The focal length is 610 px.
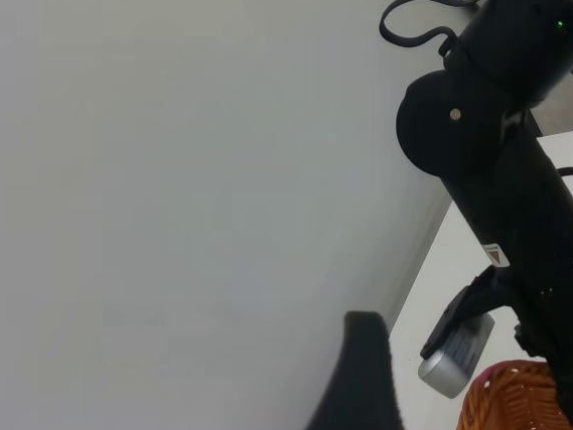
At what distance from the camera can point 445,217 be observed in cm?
92.1

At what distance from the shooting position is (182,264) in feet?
2.231

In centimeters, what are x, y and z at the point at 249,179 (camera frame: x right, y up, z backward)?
(-4.5, 4.3, -74.5)

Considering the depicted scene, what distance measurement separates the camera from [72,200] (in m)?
0.607

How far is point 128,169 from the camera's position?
0.645 metres

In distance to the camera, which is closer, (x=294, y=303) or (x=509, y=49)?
(x=509, y=49)

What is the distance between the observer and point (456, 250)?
2.819 feet

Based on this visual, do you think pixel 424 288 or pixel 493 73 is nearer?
pixel 493 73

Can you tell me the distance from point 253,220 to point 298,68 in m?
0.215

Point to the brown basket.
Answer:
(518,419)

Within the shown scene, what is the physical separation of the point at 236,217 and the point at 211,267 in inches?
2.67

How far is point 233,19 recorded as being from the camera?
29.05 inches

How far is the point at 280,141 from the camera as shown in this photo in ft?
2.570

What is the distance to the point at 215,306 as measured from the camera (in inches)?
27.81

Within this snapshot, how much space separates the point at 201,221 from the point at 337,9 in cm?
37.7

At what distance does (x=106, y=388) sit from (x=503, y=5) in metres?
0.514

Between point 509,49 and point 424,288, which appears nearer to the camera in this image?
point 509,49

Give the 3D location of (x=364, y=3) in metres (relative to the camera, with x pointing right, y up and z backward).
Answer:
(0.113, 0.308, -0.904)
